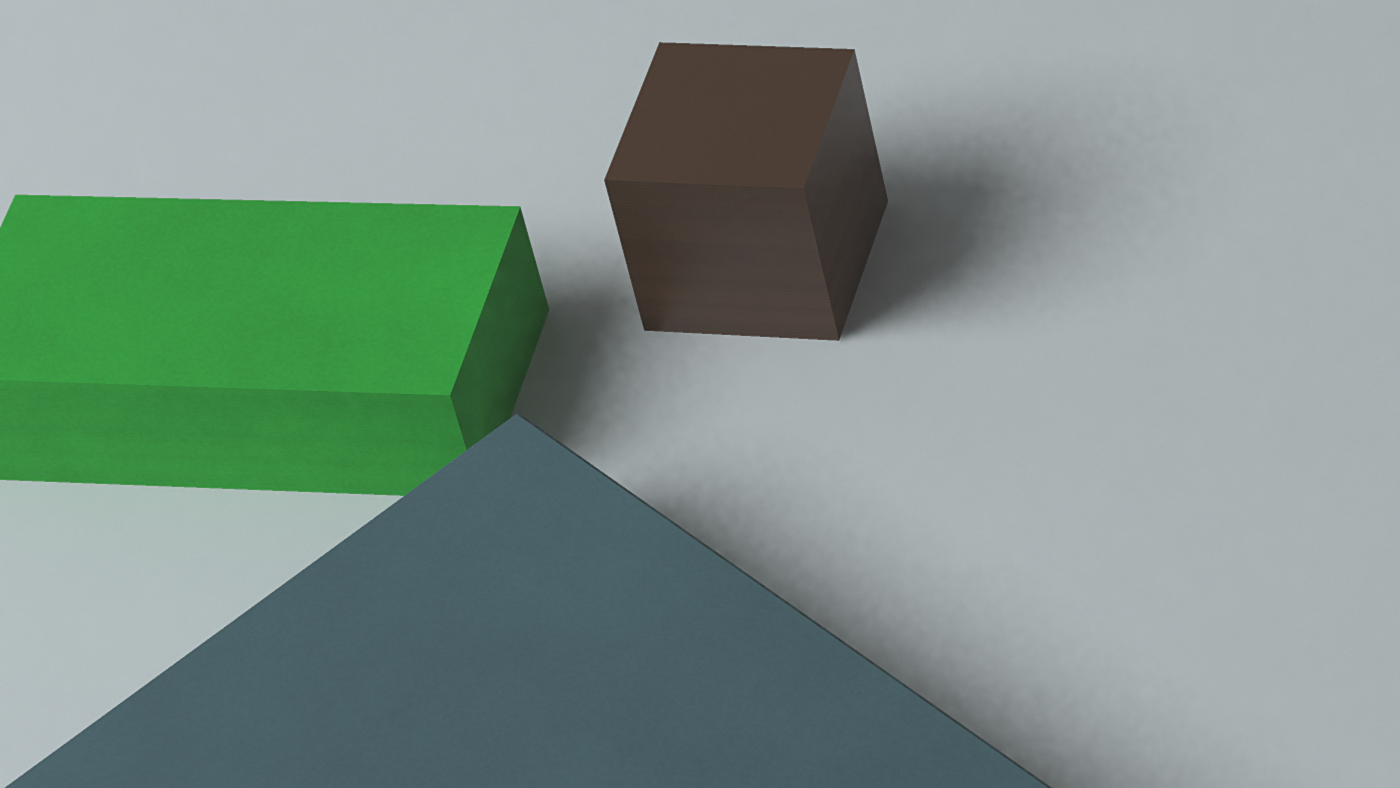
**Question:** What's the range from the camera to the block near (x=258, y=340)? Round it.
**Answer:** About 89 cm

**Question:** From where this photo was taken, how far away is the cube near (x=747, y=190)? Round it.
**Answer:** About 88 cm

**Question:** Along the viewing direction, how far away is the spot at (x=94, y=672)? Round it.
**Answer:** About 88 cm

